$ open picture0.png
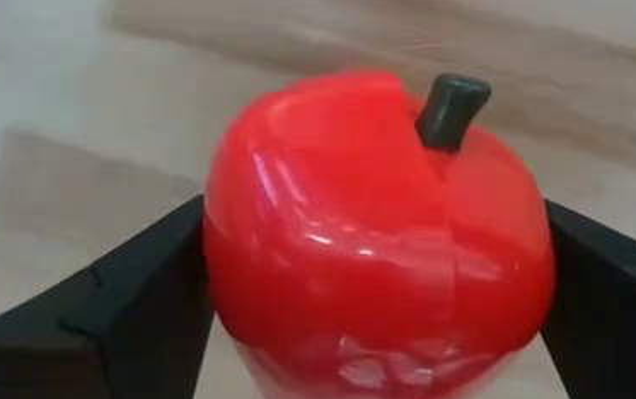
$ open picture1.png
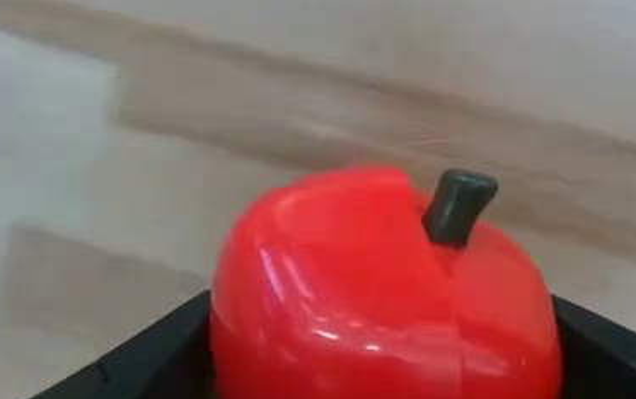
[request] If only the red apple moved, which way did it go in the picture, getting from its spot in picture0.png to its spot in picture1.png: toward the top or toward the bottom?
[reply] Toward the bottom
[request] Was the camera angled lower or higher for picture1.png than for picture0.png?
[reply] Higher
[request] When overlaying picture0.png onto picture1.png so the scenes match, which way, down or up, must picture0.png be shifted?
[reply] Down
